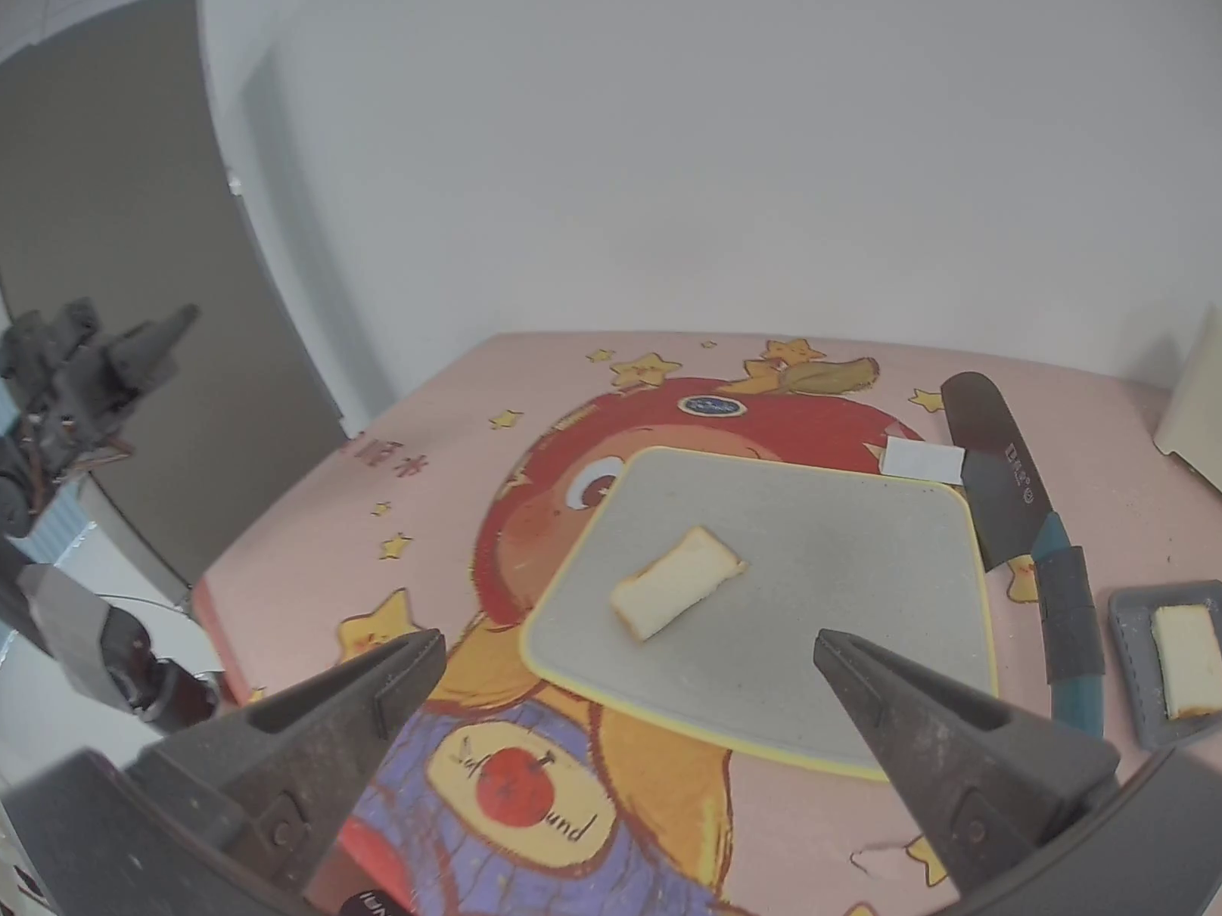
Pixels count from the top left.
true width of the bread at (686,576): 3.4 cm
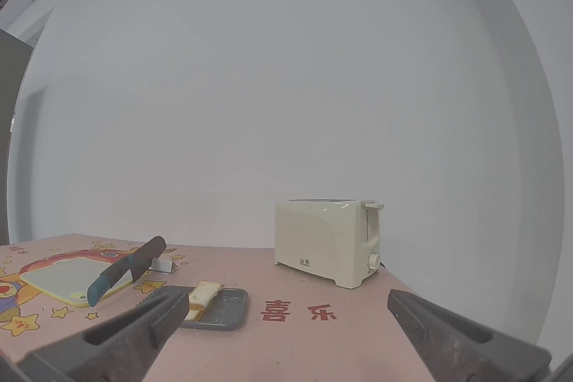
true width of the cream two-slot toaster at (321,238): 15.3 cm
